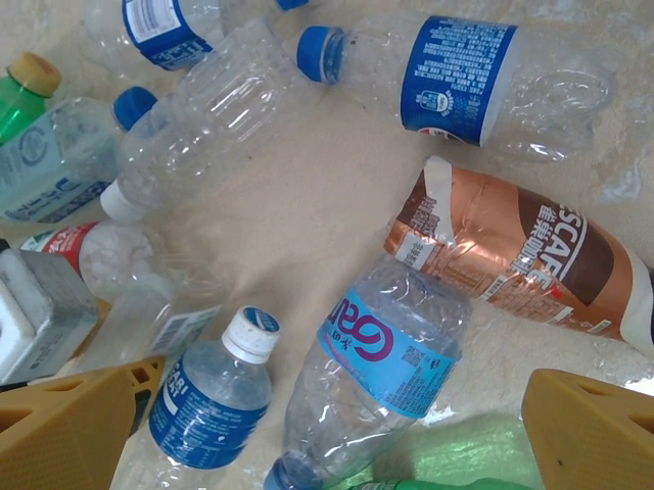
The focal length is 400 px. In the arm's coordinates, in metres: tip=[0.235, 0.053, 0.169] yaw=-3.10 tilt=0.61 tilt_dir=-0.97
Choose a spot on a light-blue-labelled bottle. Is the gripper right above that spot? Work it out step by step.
Light-blue-labelled bottle: pixel (380, 361)
Where the gripper would land: (407, 320)
Error right in the picture ≈ -0.014 m
Error up in the picture ≈ -0.020 m
Picture right, in the arm's axes = (cos(yaw), sin(yaw)) = (cos(-3.10), sin(-3.10)) = (-0.999, -0.042)
Picture up, in the arm's axes = (-sin(yaw), cos(yaw)) = (0.042, -0.999)
Move = error right × picture right + error up × picture up = -0.014 × (-0.999, -0.042) + (-0.020) × (0.042, -0.999) = (0.013, 0.021) m
Target = tip + move = (0.235, 0.053) + (0.013, 0.021) = (0.248, 0.074) m
Length of the move = √(0.013² + 0.021²) = 0.025 m
Lined up (within 0.02 m)? 0.025 ≥ 0.02, so no
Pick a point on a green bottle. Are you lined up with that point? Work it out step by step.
Green bottle: pixel (31, 82)
Where the gripper would land: (407, 320)
Error right in the picture ≈ -0.286 m
Error up in the picture ≈ 0.167 m
Picture right, in the arm's axes = (cos(yaw), sin(yaw)) = (cos(-3.10), sin(-3.10)) = (-0.999, -0.042)
Picture up, in the arm's axes = (-sin(yaw), cos(yaw)) = (0.042, -0.999)
Move = error right × picture right + error up × picture up = -0.286 × (-0.999, -0.042) + 0.167 × (0.042, -0.999) = (0.293, -0.155) m
Target = tip + move = (0.235, 0.053) + (0.293, -0.155) = (0.528, -0.102) m
Length of the move = √(0.293² + (-0.155)²) = 0.331 m
Lined up (within 0.02 m)? 0.331 ≥ 0.02, so no
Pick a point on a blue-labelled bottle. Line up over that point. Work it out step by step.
Blue-labelled bottle: pixel (505, 89)
Where the gripper would land: (407, 320)
Error right in the picture ≈ 0.045 m
Error up in the picture ≈ 0.103 m
Picture right, in the arm's axes = (cos(yaw), sin(yaw)) = (cos(-3.10), sin(-3.10)) = (-0.999, -0.042)
Picture up, in the arm's axes = (-sin(yaw), cos(yaw)) = (0.042, -0.999)
Move = error right × picture right + error up × picture up = 0.045 × (-0.999, -0.042) + 0.103 × (0.042, -0.999) = (-0.041, -0.105) m
Target = tip + move = (0.235, 0.053) + (-0.041, -0.105) = (0.194, -0.052) m
Length of the move = √((-0.041)² + (-0.105)²) = 0.113 m
Lined up already (within 0.02 m)? 0.113 ≥ 0.02, so no
